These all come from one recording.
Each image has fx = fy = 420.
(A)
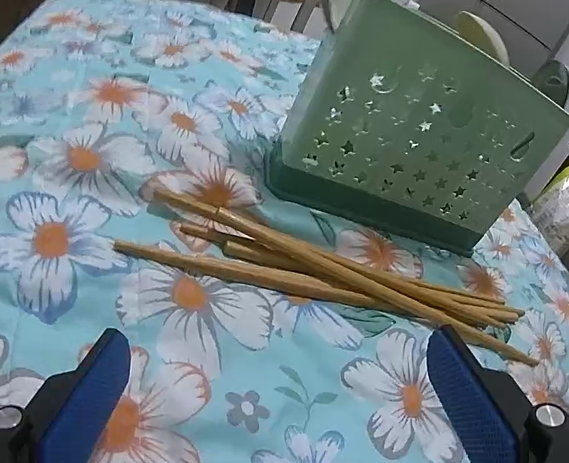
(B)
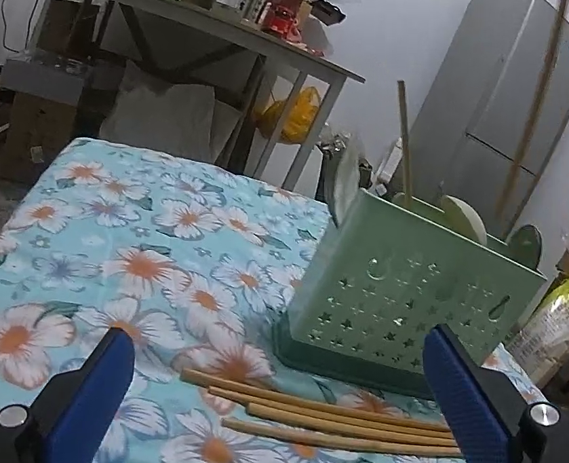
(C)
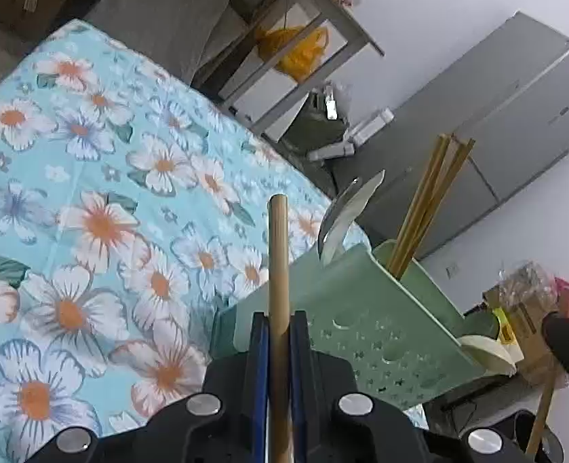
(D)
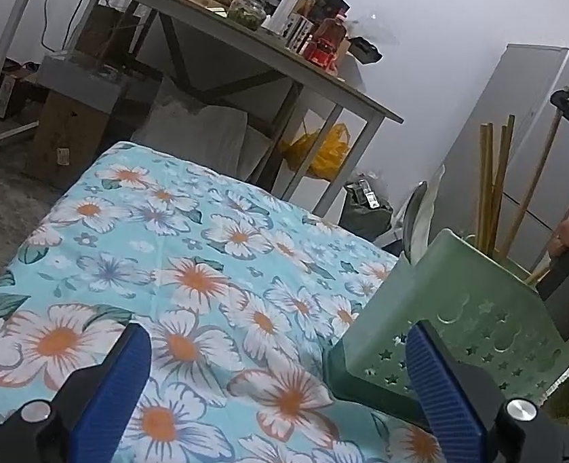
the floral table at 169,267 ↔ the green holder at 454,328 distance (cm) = 20
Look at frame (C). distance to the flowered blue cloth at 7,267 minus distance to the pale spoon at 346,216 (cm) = -8
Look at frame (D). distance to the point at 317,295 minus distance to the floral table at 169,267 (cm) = 9
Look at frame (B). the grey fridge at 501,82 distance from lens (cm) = 180
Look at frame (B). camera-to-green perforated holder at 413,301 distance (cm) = 29
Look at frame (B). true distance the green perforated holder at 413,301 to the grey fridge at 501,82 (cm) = 198
